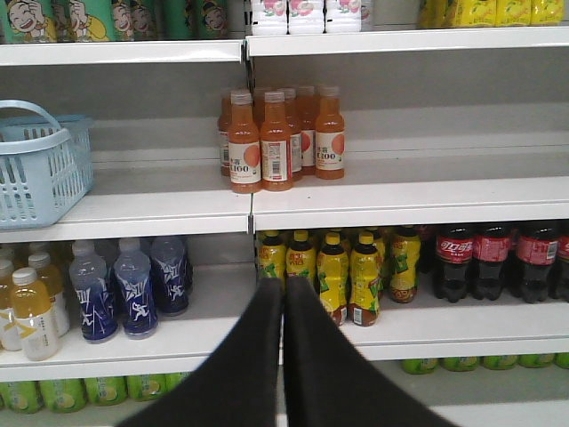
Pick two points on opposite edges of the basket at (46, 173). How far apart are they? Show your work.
Actual size: about 18.8 cm
Opposite edges: (46, 112), (46, 225)
Apparent size = 225 - 112 = 113 px
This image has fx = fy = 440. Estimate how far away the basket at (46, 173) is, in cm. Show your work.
Depth = focal length * actual size / apparent size = 440 * 18.8 / 113 = 73.2 cm
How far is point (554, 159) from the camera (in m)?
1.05
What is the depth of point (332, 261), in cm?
90.3
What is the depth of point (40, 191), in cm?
72.3
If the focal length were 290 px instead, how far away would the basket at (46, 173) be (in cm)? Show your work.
Depth = focal length * actual size / apparent size = 290 * 18.8 / 113 = 48.2 cm
